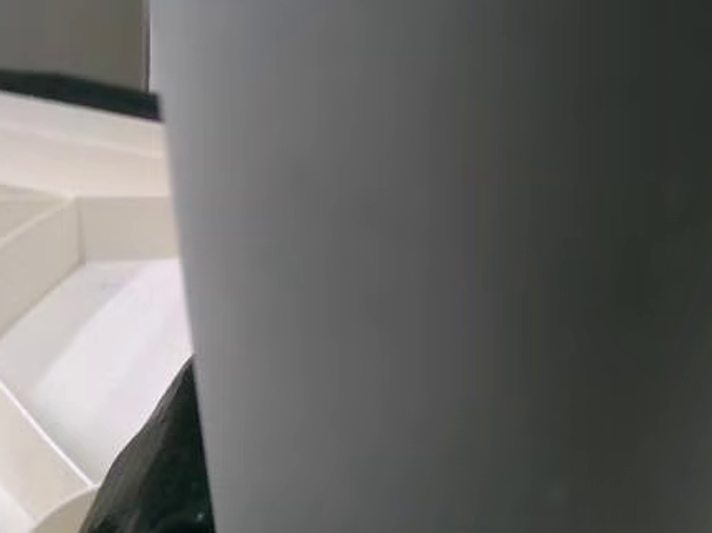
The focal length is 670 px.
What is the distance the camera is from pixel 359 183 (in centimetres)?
5.3

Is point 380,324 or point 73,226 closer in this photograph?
point 380,324

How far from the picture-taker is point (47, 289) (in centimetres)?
32.2

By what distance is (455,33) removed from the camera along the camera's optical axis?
0.05 meters

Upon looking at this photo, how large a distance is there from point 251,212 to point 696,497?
0.154 ft

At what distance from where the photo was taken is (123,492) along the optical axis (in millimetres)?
68

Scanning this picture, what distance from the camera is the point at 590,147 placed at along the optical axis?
0.05m

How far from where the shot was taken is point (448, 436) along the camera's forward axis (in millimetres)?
55

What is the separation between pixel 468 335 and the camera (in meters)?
0.05

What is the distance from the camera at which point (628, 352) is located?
0.173 ft

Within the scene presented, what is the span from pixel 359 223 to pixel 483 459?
22 millimetres

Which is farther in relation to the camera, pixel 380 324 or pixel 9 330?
pixel 9 330

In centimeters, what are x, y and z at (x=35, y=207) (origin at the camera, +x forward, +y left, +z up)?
(34.4, 16.6, 3.1)

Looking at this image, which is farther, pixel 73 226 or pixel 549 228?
pixel 73 226

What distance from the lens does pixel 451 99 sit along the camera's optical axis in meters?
0.05

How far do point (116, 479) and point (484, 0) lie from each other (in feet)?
0.20

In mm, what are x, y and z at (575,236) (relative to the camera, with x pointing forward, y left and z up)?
(49, -16, 2)

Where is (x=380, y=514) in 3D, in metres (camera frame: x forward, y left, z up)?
(0.059, -0.002, -0.022)
